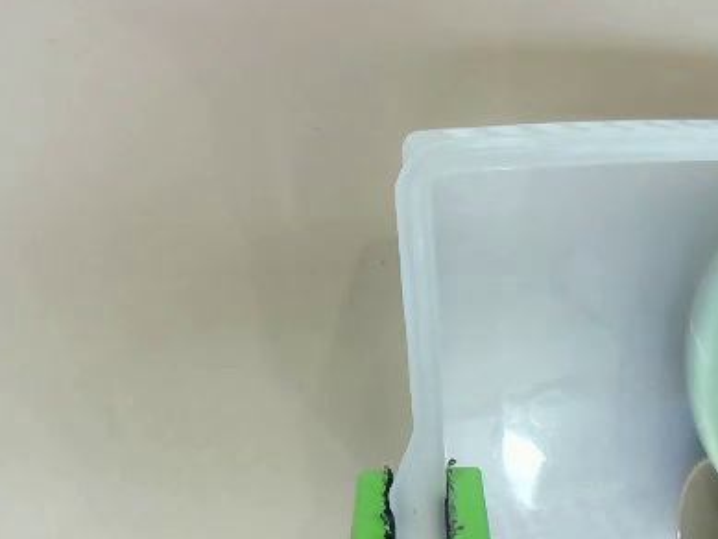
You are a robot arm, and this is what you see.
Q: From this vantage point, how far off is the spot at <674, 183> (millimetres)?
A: 184 millimetres
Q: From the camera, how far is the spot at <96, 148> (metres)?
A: 0.216 metres
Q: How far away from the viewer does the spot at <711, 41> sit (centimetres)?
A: 21.4 centimetres
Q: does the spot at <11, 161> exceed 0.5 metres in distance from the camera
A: no
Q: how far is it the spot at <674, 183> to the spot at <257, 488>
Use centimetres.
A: 20.0 centimetres
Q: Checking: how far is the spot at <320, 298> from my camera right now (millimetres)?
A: 243 millimetres
